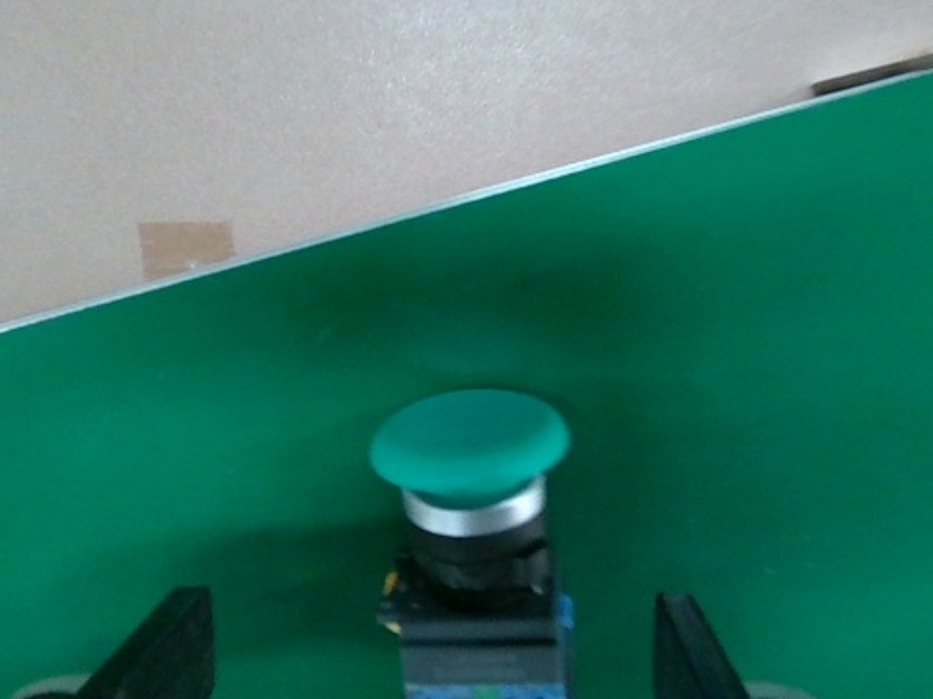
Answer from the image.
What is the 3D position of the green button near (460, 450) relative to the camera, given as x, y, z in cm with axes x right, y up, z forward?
(-0.6, -2.3, 15.5)

